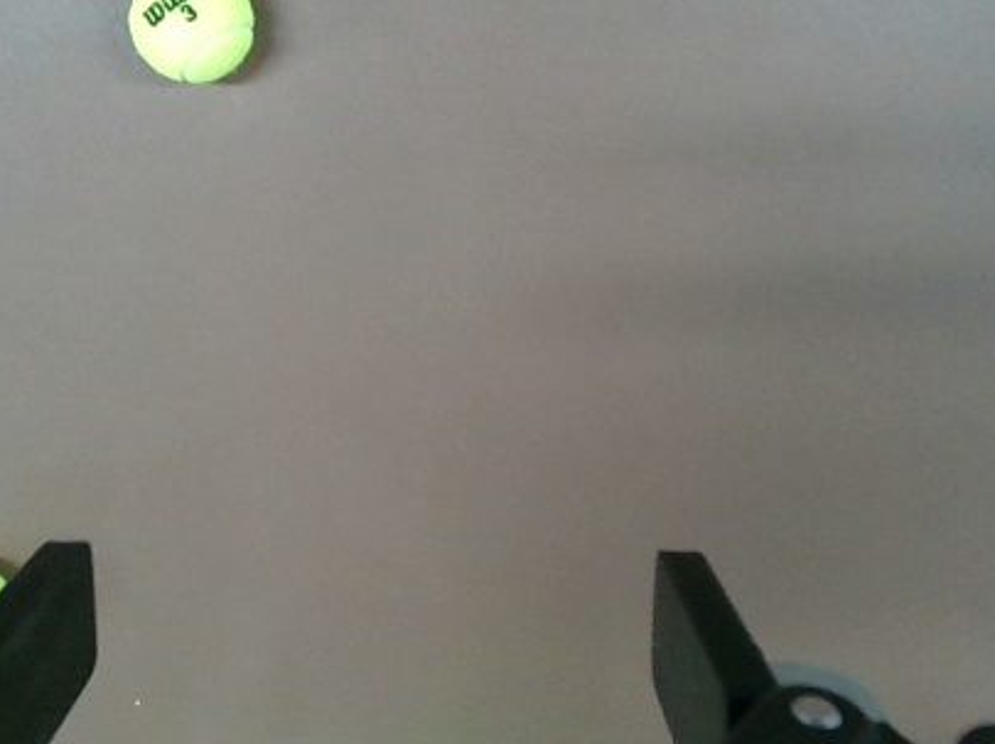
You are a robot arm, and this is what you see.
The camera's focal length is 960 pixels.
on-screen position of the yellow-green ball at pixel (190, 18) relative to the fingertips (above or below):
above
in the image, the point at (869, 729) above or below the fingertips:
below
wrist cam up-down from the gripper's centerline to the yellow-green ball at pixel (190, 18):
up by 6 inches
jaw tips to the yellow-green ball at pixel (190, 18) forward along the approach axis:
15 inches
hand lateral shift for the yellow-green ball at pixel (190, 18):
left by 5 inches
